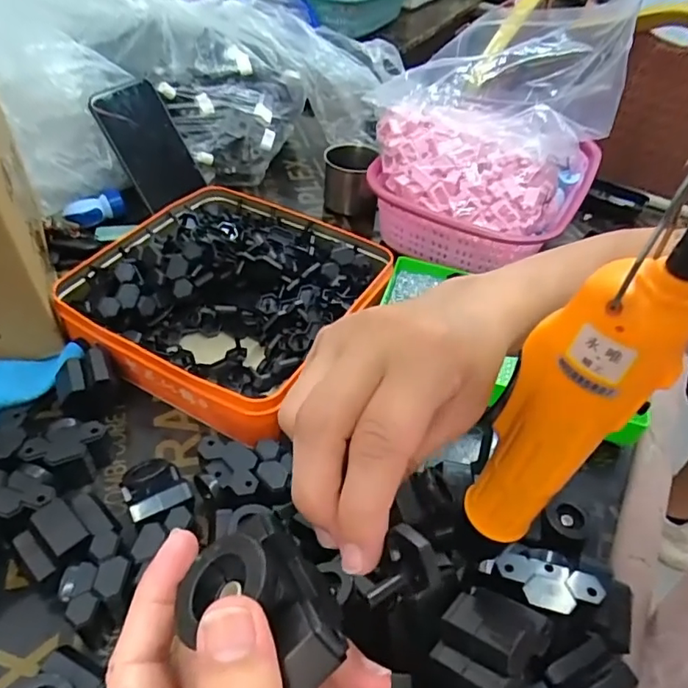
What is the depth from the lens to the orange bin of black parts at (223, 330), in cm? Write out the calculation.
Edge pixels: (64, 274), (278, 436)
Actual size across the line of sight: about 25.6 cm
Size in pixels = sqrt((278 - 64)^2 + (436 - 274)^2) = 268 px
Focal length: about 550 px
Distance = focal length * actual size / size in pixels = 550 * 25.6 / 268 = 52.5 cm
